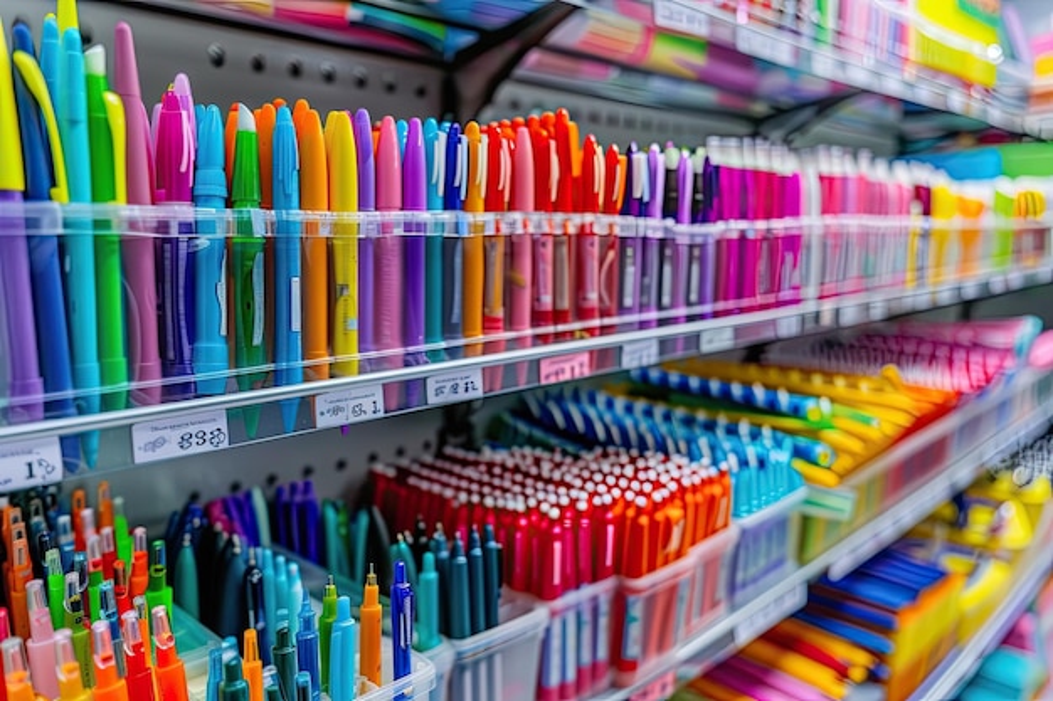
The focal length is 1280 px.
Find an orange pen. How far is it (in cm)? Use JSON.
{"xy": [313, 242], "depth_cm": 57.2}
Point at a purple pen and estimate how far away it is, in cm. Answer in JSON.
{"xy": [412, 252], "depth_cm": 61.8}
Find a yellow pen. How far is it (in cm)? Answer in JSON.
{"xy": [345, 239], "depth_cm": 58.0}
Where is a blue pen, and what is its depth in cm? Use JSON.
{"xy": [81, 241], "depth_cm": 49.5}
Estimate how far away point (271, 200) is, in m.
0.56
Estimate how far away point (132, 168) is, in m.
0.51
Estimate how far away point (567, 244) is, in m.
0.70
